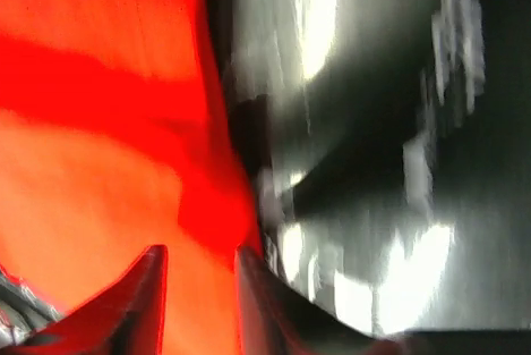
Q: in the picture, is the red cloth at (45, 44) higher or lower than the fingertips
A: Higher.
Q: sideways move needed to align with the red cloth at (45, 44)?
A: 0.052 m to the left.
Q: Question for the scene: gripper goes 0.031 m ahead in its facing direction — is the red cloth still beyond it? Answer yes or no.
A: Yes.
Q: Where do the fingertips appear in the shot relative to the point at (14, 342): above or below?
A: Above.
